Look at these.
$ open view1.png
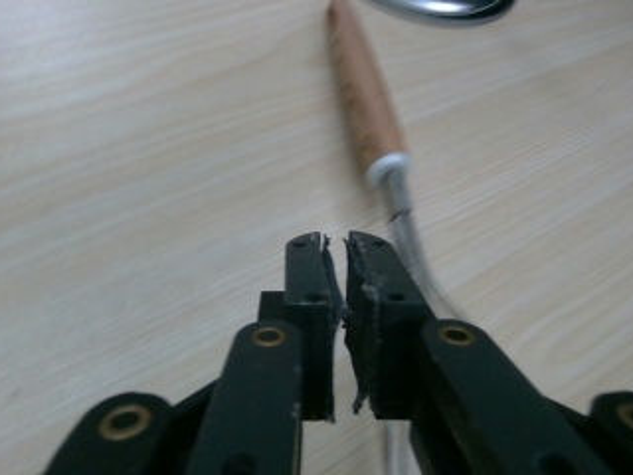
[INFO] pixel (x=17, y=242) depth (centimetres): 15
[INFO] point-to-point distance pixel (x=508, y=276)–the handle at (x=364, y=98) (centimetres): 10
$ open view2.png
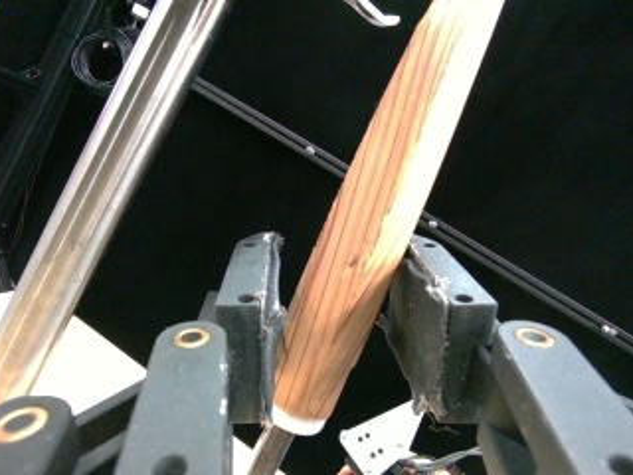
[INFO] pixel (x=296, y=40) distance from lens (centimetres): 106
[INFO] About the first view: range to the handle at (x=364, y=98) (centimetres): 20
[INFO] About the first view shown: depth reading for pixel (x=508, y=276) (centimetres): 19
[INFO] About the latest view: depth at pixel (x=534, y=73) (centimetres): 100
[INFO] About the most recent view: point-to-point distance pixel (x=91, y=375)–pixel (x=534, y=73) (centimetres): 107
